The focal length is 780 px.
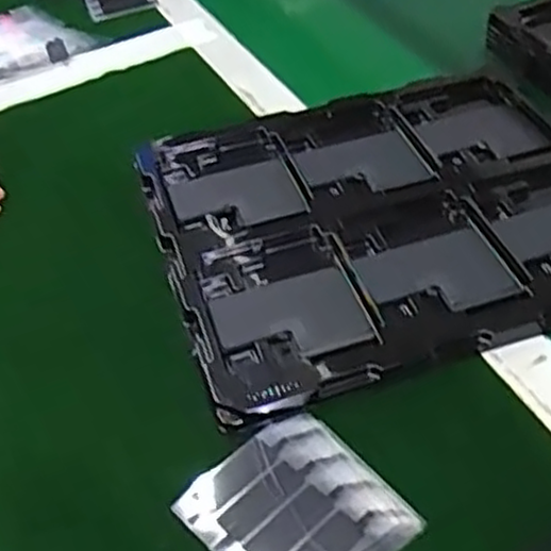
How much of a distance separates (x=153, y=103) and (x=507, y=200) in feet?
1.080

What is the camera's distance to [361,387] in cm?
45.3

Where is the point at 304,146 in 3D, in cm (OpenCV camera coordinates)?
(2.3, -10.2, 61.9)

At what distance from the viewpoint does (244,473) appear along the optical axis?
0.416 m

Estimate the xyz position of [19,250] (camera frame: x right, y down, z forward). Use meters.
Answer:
(-0.192, -0.019, 0.600)

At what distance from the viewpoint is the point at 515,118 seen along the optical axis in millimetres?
620

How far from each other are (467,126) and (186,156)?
223mm

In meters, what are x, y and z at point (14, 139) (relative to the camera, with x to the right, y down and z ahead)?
(-0.229, -0.119, 0.702)

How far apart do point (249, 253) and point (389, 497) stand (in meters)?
0.203

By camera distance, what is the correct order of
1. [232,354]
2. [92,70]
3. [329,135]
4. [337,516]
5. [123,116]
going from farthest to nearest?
[92,70] > [123,116] > [329,135] > [232,354] > [337,516]

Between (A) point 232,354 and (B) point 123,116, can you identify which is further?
(B) point 123,116

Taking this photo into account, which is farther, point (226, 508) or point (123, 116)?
point (123, 116)

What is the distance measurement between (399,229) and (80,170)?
278 millimetres

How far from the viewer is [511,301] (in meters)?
0.484

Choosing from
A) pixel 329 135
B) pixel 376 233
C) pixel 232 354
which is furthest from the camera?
pixel 329 135

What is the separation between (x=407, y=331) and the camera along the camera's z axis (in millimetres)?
474

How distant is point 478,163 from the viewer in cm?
58.9

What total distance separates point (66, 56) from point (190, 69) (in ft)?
0.460

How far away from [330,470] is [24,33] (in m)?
0.595

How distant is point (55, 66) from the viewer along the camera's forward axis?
2.490ft

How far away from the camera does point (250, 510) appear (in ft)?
1.321

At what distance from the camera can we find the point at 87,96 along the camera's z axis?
28.81 inches

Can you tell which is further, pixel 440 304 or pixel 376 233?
pixel 376 233
